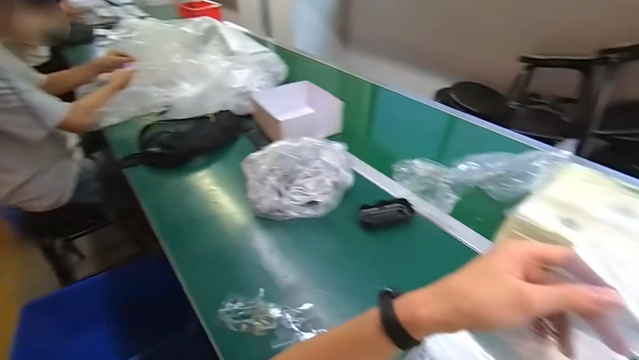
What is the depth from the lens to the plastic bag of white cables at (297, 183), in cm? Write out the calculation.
Edges: (245, 177), (354, 177)
Physical span across the line of sight ≈ 23.4 cm
Span in pixels = 354 − 245 = 109 px
Focal length ≈ 290 px
Depth = focal length × physical span / span in pixels = 290 × 23.4 / 109 = 62.3 cm
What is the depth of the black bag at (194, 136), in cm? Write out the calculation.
Edges: (118, 161), (269, 139)
Physical span across the line of sight ≈ 43.1 cm
Span in pixels = √((269 − 118)² + (161 − 139)²) = 153 px
Depth = focal length × physical span / span in pixels = 290 × 43.1 / 153 = 81.7 cm
